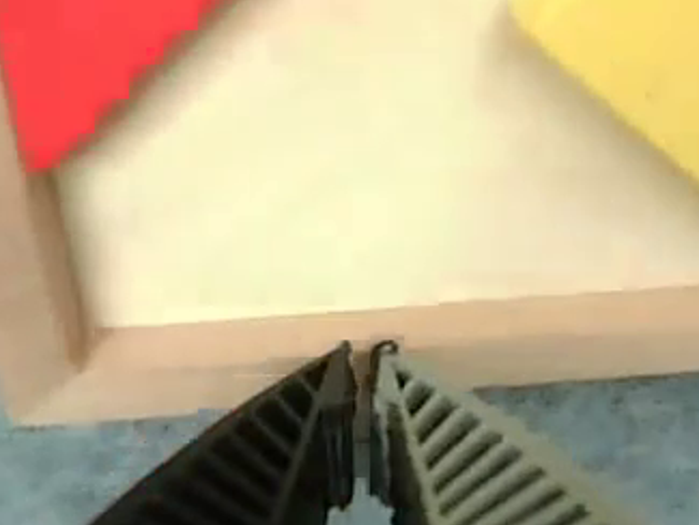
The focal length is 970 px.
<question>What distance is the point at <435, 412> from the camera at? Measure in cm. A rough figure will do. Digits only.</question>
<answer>11</answer>
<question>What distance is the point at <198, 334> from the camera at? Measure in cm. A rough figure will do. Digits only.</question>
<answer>12</answer>
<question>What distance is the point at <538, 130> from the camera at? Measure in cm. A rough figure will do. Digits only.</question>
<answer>11</answer>
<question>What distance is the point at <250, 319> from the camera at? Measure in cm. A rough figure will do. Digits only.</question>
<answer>13</answer>
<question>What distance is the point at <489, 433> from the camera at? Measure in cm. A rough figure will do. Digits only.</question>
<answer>11</answer>
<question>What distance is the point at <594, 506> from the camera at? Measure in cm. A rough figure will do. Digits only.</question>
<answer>9</answer>
